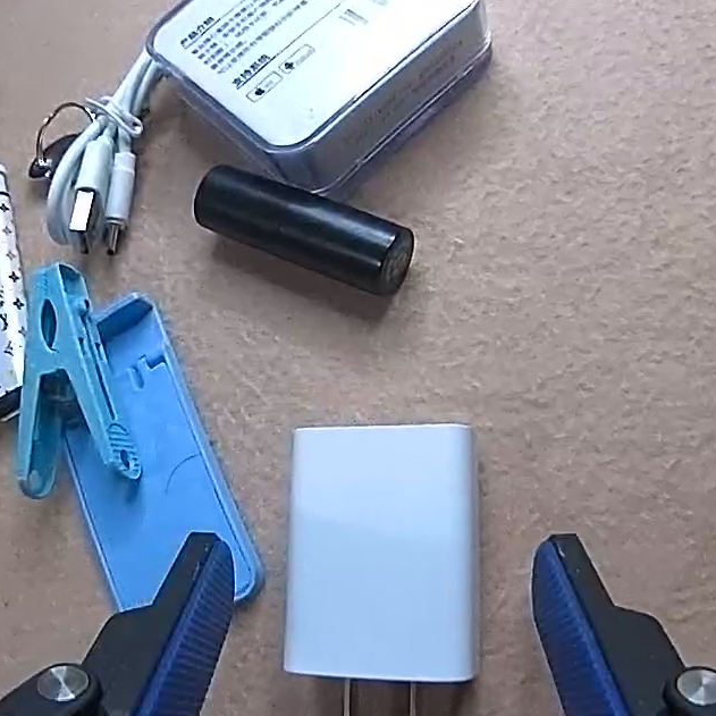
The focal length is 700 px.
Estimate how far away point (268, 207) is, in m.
0.15
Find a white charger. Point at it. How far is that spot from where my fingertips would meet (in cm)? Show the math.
Where the fingertips would meet: pixel (386, 561), depth ≈ 12.9 cm
White charger: pixel (382, 547), depth ≈ 12.1 cm
Forward = object depth - fingertip depth = 12.1 - 12.9 = -0.8 cm
Right of the fingertips ≈ -0.1 cm
Down from the fingertips ≈ -0.5 cm
Straight-line distance = √(forward² + right² + down²) = √((-0.8)² + (-0.1)² + (-0.5)²) = 0.9 cm
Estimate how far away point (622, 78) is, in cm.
16.0
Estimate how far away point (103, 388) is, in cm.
15.4
